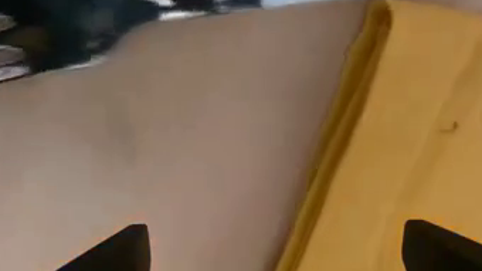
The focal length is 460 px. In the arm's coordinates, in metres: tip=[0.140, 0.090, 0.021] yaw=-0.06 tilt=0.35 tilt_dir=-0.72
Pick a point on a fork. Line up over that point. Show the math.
Fork: pixel (58, 10)
Going straight down, the gripper lands at: (236, 168)
Gap right in the picture ≈ -0.040 m
Gap up in the picture ≈ 0.049 m
Picture right, in the arm's axes = (cos(yaw), sin(yaw)) = (cos(-0.06), sin(-0.06)) = (0.998, -0.060)
Picture up, in the arm's axes = (-sin(yaw), cos(yaw)) = (0.060, 0.998)
Move = gap right * picture right + gap up * picture up = -0.040 * (0.998, -0.060) + 0.049 * (0.060, 0.998) = (-0.037, 0.051) m
New position = tip + move = (0.140, 0.090) + (-0.037, 0.051) = (0.103, 0.141) m
Length of the move = sqrt((-0.037)^2 + 0.051^2) = 0.063 m
Lined up to begin with (within 0.02 m)? 0.063 >= 0.02, so no
